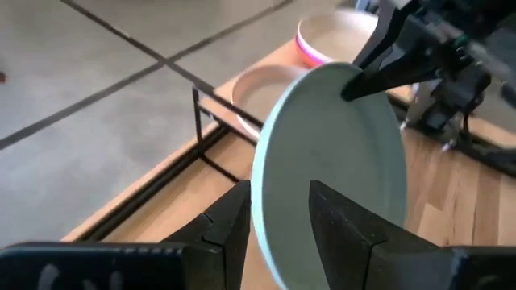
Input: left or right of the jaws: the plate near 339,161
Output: Pretty sure it's right.
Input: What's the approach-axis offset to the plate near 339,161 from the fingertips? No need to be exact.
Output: That'd be 11 cm.
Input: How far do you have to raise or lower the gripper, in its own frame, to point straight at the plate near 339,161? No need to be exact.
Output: The gripper should go 3 cm down.
